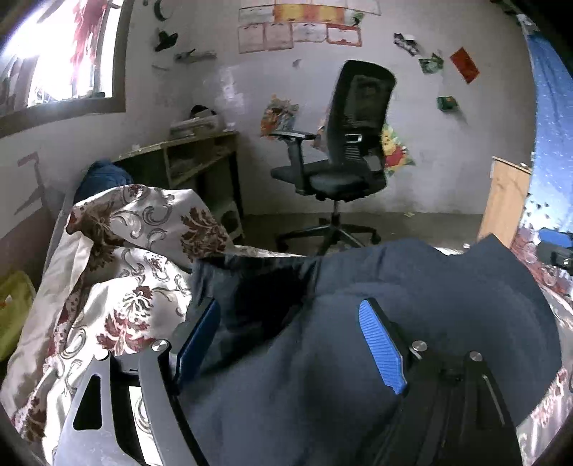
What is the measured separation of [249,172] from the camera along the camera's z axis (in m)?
1.699

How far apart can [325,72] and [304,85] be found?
20.4 centimetres

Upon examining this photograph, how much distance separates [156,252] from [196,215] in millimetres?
135

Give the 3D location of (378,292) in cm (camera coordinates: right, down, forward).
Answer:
(8.1, 4.5, 18.1)

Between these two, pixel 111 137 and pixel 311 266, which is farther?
pixel 111 137

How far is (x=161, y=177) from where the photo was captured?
1.921ft

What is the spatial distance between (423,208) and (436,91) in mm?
1150

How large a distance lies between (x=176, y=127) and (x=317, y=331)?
1.485m

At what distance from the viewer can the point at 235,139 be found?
1.508m

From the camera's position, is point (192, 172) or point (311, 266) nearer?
point (311, 266)

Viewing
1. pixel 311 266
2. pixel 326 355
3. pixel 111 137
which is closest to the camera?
pixel 326 355

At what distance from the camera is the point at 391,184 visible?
172.4 centimetres

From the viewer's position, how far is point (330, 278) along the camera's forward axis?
21.6cm

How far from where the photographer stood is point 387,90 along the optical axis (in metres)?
0.758

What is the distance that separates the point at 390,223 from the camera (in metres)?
1.646

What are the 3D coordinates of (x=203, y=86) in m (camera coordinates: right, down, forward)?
(-0.660, -1.217, 1.319)

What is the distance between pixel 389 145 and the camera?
5.133 feet

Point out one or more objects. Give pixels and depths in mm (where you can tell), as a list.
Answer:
- wooden desk [186,158]: 799 mm
- black office chair [344,154]: 797 mm
- wooden board [505,201]
- floral cover [118,287]: 292 mm
- dark navy garment [412,287]
- crumpled floral duvet [143,215]: 345 mm
